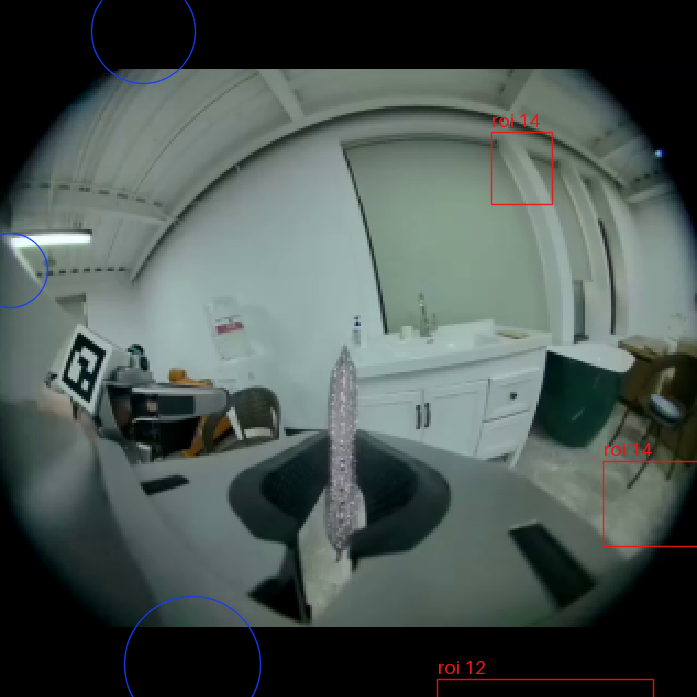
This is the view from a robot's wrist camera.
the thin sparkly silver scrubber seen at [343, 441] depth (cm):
9.4
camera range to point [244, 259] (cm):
111.0
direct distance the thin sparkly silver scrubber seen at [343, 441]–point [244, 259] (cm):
151.7
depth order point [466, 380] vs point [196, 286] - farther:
point [196, 286]
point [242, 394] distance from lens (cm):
88.7
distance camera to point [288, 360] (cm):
121.9
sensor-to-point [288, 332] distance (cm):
117.0
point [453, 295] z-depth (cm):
104.8
